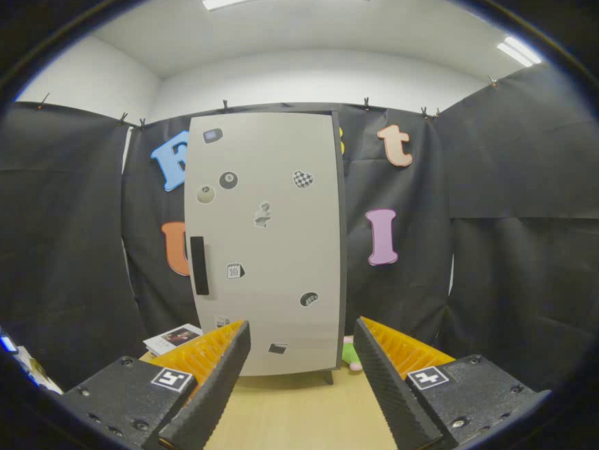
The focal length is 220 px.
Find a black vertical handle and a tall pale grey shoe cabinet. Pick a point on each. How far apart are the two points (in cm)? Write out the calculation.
Black vertical handle: at (200, 264), depth ≈ 35.7 cm
Tall pale grey shoe cabinet: at (265, 239), depth ≈ 38.5 cm
Gap across the image ≈ 12.4 cm
Depth gap = 38.5 - 35.7 = 2.8 cm
Straight-line distance = sqrt(gap across the image^2 + depth gap^2) = sqrt(12.4^2 + 2.8^2) = 12.7 cm
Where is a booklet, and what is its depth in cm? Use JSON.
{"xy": [173, 338], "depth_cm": 68.7}
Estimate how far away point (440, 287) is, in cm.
91.7
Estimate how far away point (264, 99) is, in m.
1.021
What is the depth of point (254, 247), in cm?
38.3
